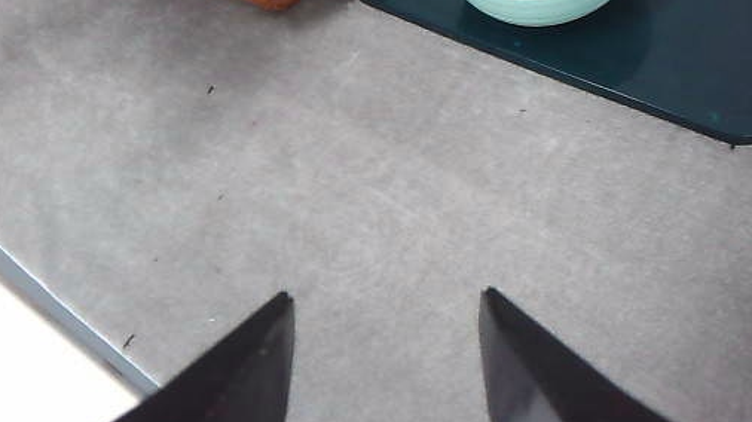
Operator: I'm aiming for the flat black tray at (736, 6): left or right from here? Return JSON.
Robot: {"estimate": "right"}
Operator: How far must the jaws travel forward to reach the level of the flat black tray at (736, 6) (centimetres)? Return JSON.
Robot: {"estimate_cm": 25.6}
